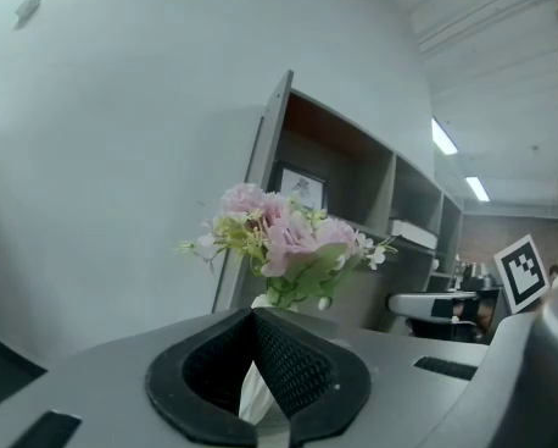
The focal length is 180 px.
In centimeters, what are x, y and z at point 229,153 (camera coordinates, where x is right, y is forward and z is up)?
(-11.0, 39.5, 16.4)

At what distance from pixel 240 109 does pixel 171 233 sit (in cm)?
34.0

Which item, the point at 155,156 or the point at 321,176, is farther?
the point at 321,176

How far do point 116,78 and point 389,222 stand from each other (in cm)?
76.9

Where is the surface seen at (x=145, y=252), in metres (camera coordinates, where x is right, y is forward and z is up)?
(-0.286, 0.331, -0.064)

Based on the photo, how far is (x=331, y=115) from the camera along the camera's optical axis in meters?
0.35

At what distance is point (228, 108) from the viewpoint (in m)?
0.38

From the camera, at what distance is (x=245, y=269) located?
288mm

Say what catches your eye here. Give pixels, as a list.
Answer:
- flowers (280,236)

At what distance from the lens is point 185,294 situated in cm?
37.0

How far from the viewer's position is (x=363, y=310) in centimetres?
59.6

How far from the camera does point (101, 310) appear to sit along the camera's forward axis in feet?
0.94

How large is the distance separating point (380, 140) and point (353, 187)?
0.522 feet

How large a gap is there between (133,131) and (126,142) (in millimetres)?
30

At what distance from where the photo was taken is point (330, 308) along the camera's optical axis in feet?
1.78

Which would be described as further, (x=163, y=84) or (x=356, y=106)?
(x=356, y=106)

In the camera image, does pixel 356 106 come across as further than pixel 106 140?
Yes

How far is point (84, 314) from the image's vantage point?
10.53 inches
